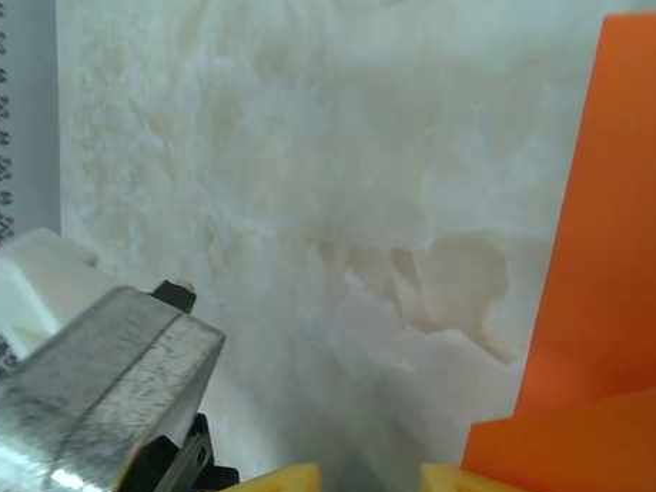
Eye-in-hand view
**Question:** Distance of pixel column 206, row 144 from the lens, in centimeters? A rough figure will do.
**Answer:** 25 centimeters

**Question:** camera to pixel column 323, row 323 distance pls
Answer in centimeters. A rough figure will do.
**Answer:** 18 centimeters

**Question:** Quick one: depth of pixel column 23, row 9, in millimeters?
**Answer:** 544 millimeters

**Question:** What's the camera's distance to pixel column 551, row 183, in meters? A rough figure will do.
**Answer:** 0.11 meters

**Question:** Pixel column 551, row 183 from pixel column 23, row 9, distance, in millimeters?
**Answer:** 578 millimeters

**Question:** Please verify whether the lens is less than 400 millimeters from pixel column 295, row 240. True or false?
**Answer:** True

